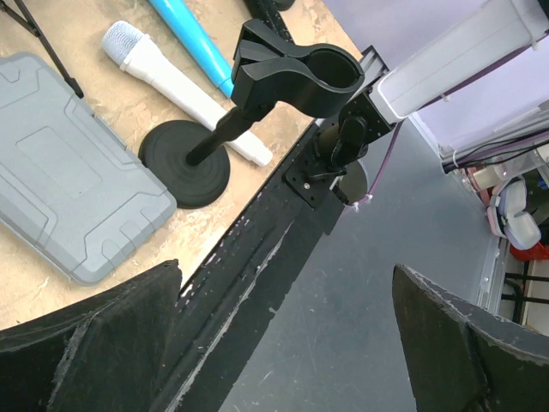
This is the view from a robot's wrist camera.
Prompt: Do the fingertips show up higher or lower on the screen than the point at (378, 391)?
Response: higher

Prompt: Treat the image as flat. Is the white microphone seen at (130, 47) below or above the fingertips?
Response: above

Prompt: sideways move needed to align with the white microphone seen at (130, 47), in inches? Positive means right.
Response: -7.1

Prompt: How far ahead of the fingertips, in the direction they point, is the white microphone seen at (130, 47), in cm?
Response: 31.1

